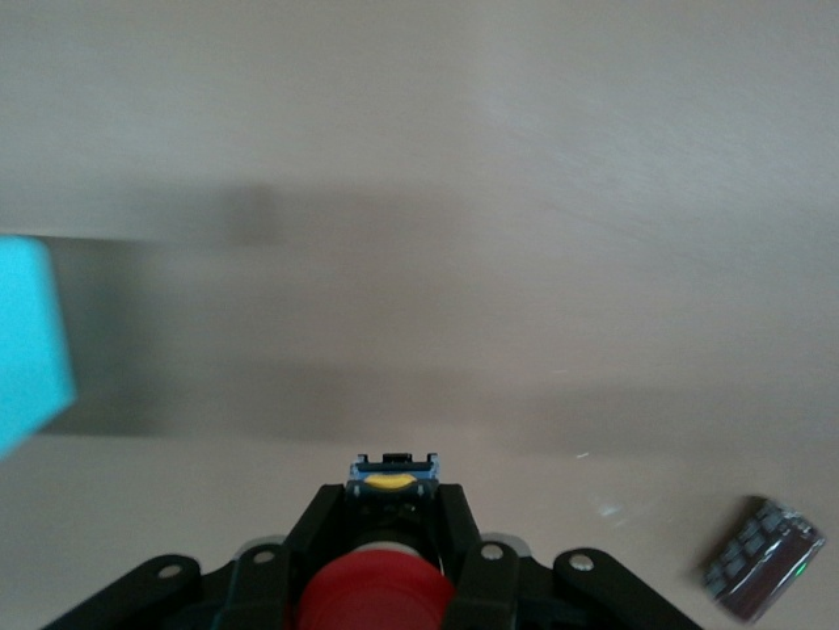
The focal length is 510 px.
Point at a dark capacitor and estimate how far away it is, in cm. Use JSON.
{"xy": [760, 571], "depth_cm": 26.7}
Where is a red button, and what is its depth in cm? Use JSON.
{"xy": [369, 597], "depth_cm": 10.7}
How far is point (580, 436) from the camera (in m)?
0.275
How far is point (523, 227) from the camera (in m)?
0.247
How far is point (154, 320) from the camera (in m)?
0.269
